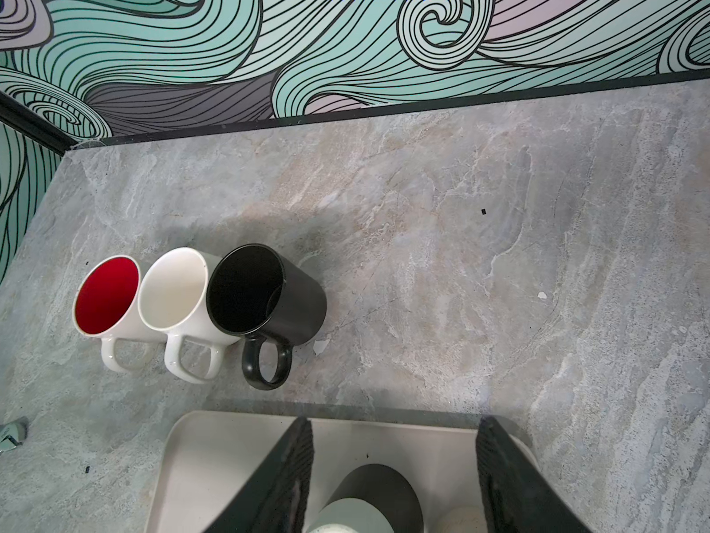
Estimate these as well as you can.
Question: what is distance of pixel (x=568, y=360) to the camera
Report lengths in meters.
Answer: 0.267 m.

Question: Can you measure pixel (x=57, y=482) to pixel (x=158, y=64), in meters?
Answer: 0.517 m.

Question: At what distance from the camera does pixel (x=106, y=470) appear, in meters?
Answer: 0.383 m.

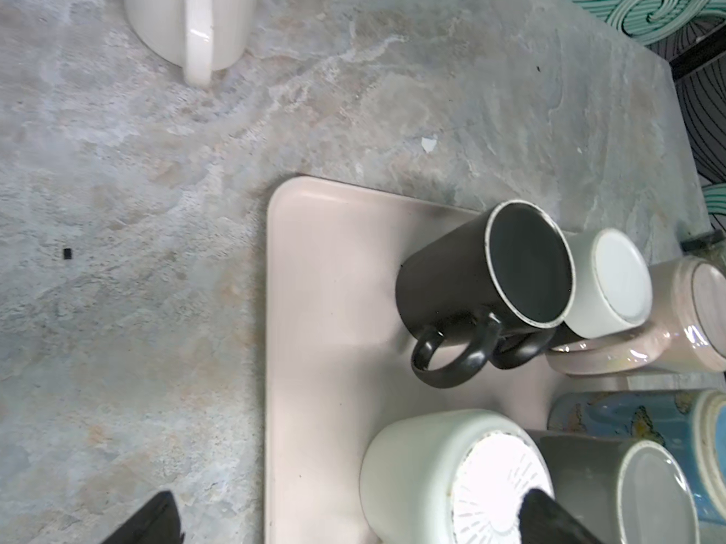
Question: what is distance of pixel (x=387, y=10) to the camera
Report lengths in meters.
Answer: 0.390 m.

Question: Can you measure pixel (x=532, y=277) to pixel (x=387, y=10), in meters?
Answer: 0.305 m.

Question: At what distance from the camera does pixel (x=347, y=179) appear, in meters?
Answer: 0.310 m.

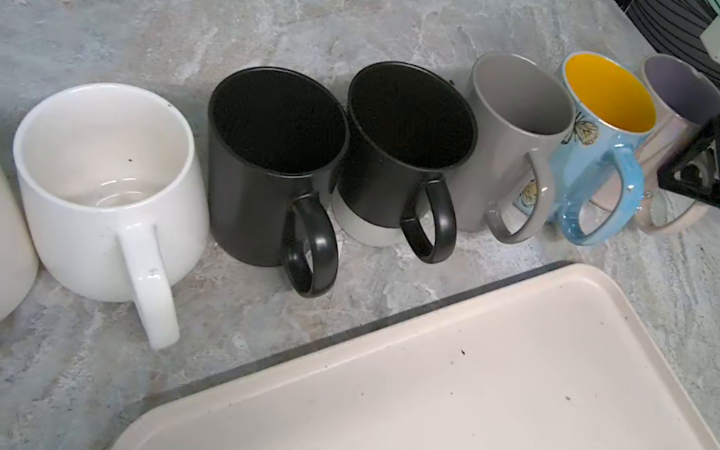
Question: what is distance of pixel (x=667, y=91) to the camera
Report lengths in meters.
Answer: 0.430 m.

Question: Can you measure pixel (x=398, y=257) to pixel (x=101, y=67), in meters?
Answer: 0.270 m.

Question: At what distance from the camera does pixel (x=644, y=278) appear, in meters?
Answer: 0.428 m.

